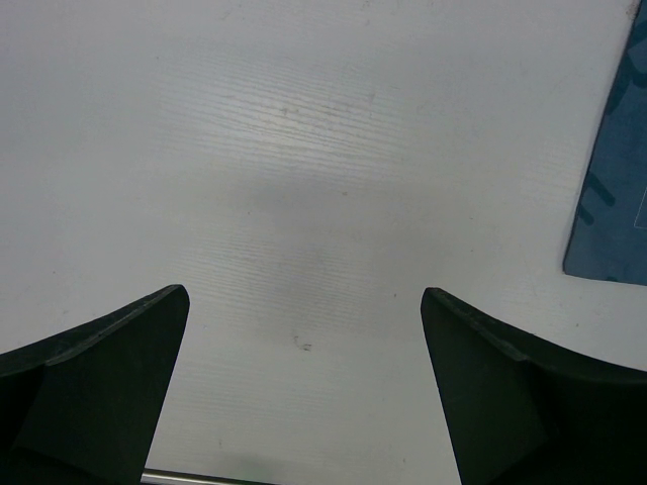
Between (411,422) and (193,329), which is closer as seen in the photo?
(193,329)

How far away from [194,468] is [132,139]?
282mm

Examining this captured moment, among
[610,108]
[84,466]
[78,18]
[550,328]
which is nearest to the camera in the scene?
[84,466]

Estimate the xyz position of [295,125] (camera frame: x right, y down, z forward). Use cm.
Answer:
(-1.8, -9.1, 29.3)

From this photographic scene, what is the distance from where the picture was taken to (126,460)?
103mm

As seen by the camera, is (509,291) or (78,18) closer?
(78,18)

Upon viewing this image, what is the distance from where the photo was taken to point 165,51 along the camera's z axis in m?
0.280

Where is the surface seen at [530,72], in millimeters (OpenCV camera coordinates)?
(158, -132, 292)

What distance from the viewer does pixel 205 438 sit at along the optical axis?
1.119 feet

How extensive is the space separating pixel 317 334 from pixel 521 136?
8.78 inches

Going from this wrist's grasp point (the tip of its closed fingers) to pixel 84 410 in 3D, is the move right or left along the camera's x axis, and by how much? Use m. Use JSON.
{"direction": "left", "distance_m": 0.045}

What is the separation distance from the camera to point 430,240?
31.5cm

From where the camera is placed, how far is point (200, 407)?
0.335 meters

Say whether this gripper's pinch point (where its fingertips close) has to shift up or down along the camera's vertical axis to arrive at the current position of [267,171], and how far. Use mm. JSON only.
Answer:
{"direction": "up", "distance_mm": 76}

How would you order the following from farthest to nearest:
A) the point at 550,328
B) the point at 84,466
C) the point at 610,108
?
the point at 550,328, the point at 610,108, the point at 84,466

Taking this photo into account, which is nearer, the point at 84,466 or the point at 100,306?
the point at 84,466

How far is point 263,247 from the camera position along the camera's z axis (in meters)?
0.310

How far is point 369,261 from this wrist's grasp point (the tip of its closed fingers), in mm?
173

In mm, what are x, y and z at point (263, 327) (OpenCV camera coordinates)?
(-46, 65, 323)

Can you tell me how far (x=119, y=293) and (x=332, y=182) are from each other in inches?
7.47

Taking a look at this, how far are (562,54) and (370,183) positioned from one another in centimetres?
17.1

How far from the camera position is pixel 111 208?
11.80 inches

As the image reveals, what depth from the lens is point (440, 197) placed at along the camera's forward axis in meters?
0.308

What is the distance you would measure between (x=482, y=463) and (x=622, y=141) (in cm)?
31.5

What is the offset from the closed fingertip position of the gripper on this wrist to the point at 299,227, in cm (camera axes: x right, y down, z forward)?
(-1.0, -3.3, 15.9)

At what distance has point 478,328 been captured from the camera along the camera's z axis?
0.327 feet

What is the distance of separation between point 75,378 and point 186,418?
28.9 centimetres
